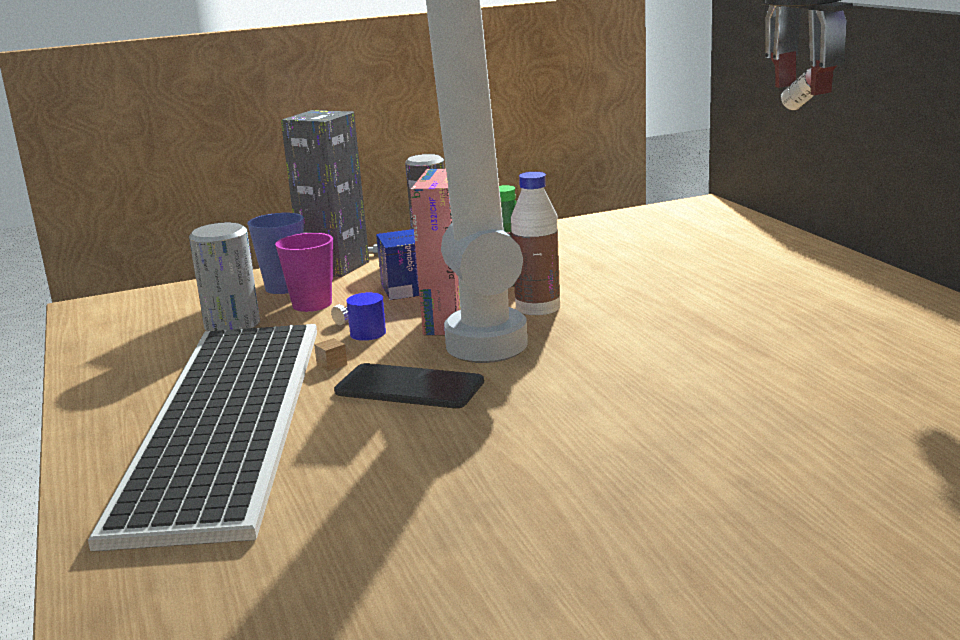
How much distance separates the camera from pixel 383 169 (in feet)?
5.79

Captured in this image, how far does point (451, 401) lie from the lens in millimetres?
1026

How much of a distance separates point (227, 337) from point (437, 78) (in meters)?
0.39

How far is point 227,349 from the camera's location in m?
1.16

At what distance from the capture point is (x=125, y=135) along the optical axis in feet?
5.26

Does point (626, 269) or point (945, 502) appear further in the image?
point (626, 269)

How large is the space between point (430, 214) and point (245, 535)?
0.45m

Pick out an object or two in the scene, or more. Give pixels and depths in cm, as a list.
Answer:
- can [224,277]: 121.5 cm

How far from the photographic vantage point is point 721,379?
105.3 cm

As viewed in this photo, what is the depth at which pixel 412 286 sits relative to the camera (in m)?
1.33

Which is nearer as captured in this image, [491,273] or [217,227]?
[491,273]

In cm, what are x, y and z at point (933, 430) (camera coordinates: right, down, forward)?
(39.9, 9.7, 93.0)

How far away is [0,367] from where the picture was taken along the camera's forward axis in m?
3.61

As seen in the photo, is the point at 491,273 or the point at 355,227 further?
the point at 355,227

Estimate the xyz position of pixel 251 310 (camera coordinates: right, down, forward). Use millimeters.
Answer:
(-270, -11, 1248)

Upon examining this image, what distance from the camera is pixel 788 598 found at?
28.44 inches

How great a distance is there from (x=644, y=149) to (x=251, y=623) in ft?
4.53

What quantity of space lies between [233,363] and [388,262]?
0.27m
